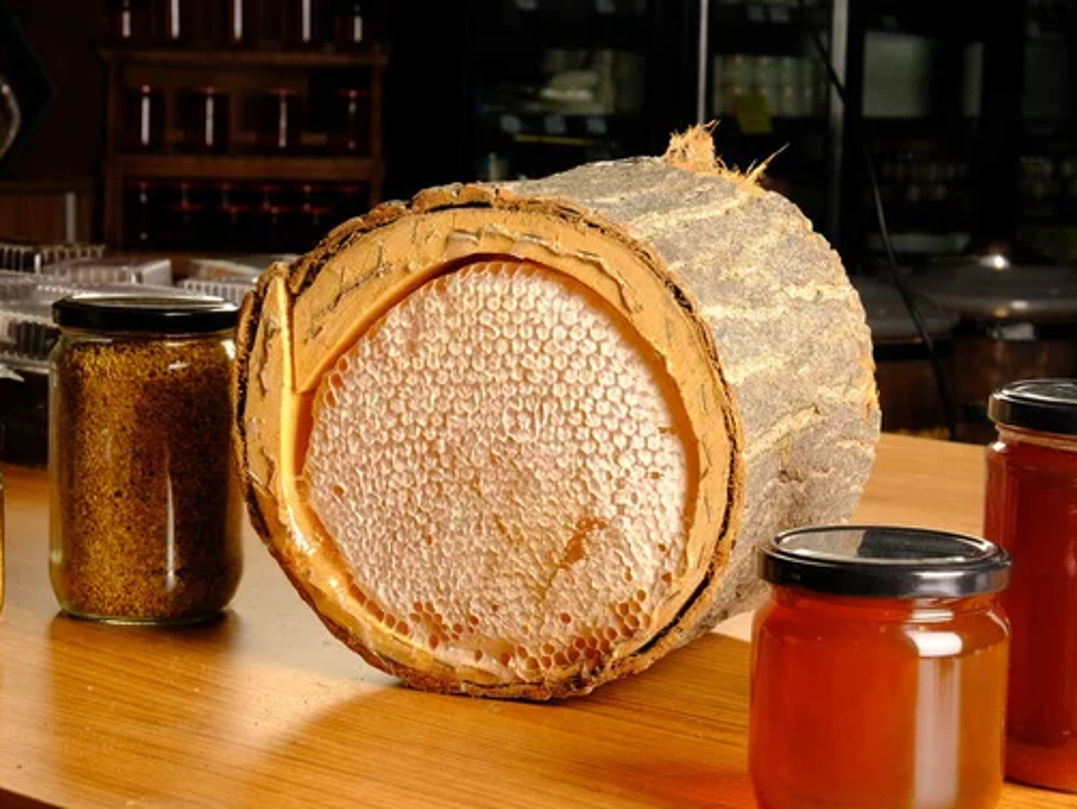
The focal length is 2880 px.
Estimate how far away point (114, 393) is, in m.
1.357
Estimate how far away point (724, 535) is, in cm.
120.2
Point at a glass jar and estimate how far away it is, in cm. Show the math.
Pixel: (144, 458)
Endpoints: (136, 295), (144, 621)
Size in the image = sqrt((144 - 136)^2 + (621 - 295)^2) = 326 px
Actual size: about 15.5 cm
Distance from the camera = focal length * actual size / size in the image = 2880 * 15.5 / 326 = 136.9 cm
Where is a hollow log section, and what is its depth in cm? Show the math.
Pixel: (704, 363)
Endpoints: (254, 518), (859, 318)
Size in the image = sqrt((859 - 254)^2 + (518 - 318)^2) = 637 px
Actual size: about 27.6 cm
Distance from the camera = focal length * actual size / size in the image = 2880 * 27.6 / 637 = 124.8 cm
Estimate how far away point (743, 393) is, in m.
1.197
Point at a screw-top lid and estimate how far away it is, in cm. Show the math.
Pixel: (887, 563)
Endpoints: (766, 556), (1007, 567)
Size in the image = sqrt((1007 - 766)^2 + (567 - 556)^2) = 241 px
Actual size: about 8.8 cm
Distance from the camera = focal length * actual size / size in the image = 2880 * 8.8 / 241 = 105.2 cm
